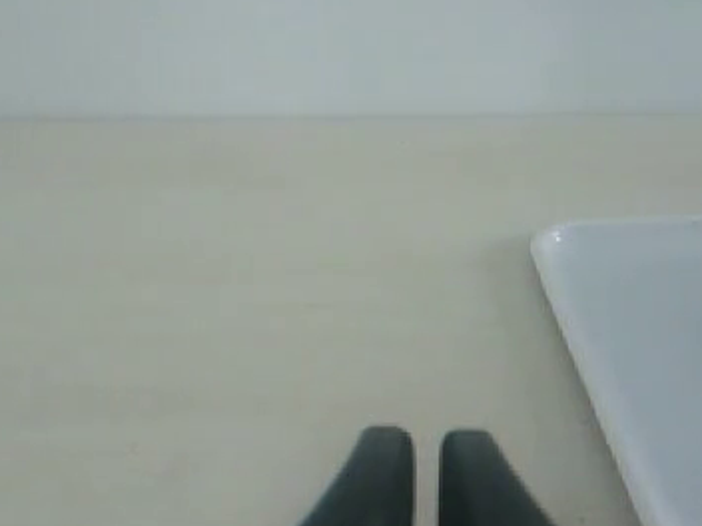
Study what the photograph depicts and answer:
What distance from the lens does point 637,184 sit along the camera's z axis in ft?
1.919

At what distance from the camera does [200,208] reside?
22.32 inches

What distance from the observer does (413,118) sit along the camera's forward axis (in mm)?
680

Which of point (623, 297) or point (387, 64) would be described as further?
point (387, 64)

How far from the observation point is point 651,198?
1.867 feet

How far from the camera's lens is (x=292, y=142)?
25.40 inches

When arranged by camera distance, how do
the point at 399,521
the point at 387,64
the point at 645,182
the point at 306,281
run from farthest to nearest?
the point at 387,64, the point at 645,182, the point at 306,281, the point at 399,521

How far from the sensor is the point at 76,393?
42.4 centimetres

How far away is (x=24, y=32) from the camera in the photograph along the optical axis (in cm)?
65.3

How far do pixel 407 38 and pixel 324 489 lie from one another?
37.2cm

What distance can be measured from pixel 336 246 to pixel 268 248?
0.036 metres

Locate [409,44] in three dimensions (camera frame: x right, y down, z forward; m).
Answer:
(0.040, -0.146, 0.656)

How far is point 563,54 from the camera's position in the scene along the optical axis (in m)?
0.660

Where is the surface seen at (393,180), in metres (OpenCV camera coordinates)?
(0.026, -0.050, 0.594)

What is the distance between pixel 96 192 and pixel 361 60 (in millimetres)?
196

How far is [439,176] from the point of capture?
599mm

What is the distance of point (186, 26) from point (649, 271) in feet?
1.114

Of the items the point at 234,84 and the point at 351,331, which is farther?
the point at 234,84

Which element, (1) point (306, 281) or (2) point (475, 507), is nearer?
(2) point (475, 507)

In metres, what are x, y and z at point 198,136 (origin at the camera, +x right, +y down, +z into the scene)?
(-0.098, -0.082, 0.653)

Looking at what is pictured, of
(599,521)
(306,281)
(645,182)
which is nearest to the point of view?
(599,521)

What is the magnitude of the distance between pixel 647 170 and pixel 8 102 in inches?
16.51

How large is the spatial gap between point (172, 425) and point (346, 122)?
322 mm
